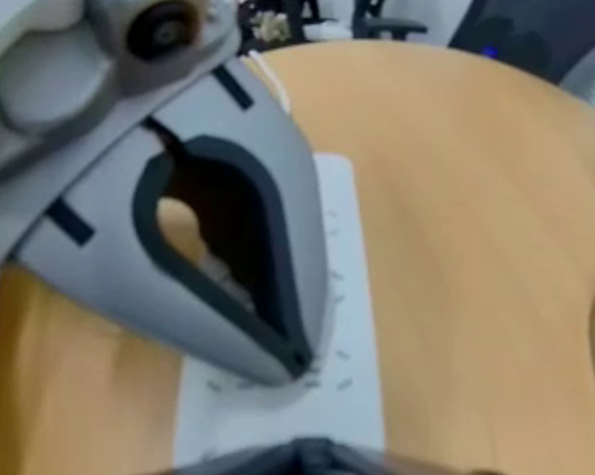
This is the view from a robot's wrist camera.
Say which is nearer to the lens: pixel (100, 76) or the strip near (342, 244). Answer in JSON.
Answer:
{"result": "pixel (100, 76)"}
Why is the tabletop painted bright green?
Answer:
The tabletop is not green; it is a light wood colour.
What's the 3D distance pixel (427, 303) to the strip near (342, 244), in mm? Answer in JSON.
Answer:
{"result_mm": 65}
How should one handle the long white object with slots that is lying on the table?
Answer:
It should be gripped by its sides, without pushing anything into its slots or pulling on any attached cord.
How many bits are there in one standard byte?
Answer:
Eight bits
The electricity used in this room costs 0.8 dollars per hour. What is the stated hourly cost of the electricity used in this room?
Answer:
0.8 dollars per hour
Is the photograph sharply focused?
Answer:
No, the photograph is noticeably blurry, and fine details are soft.
